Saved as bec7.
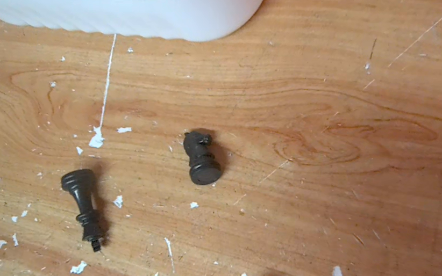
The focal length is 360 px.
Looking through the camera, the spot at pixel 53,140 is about 26.0cm away.
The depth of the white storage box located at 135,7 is 19.6cm.
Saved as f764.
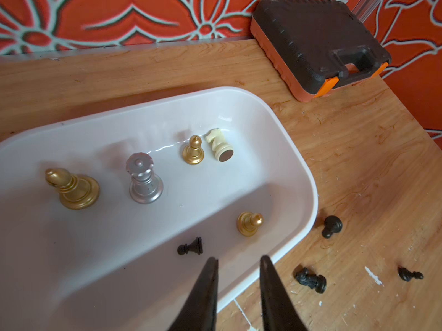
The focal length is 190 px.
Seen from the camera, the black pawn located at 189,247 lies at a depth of 18.7cm.
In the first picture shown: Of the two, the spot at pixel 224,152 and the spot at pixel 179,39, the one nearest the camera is the spot at pixel 224,152.
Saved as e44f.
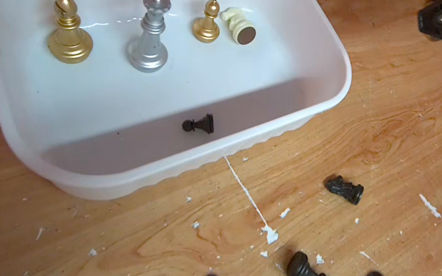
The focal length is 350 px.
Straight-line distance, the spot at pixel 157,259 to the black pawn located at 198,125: 9.4cm.
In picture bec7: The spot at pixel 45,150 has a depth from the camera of 26.0cm.
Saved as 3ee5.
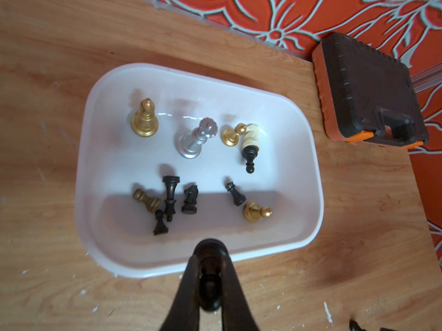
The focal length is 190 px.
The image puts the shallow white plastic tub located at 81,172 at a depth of 12.3cm.
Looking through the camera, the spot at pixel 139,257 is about 15.0cm away.
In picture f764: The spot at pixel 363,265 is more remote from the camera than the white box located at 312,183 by 4.9cm.
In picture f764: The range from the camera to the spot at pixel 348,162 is 29.3cm.
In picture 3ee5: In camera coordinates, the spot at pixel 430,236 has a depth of 46.1cm.
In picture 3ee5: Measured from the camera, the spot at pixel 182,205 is 21.3cm away.
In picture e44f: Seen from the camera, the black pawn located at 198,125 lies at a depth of 28.8cm.
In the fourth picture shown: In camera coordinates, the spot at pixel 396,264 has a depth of 38.0cm.
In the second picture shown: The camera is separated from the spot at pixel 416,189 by 30.7cm.
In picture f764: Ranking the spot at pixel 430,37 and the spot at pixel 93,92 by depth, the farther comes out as the spot at pixel 430,37.
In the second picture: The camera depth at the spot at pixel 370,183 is 28.6cm.
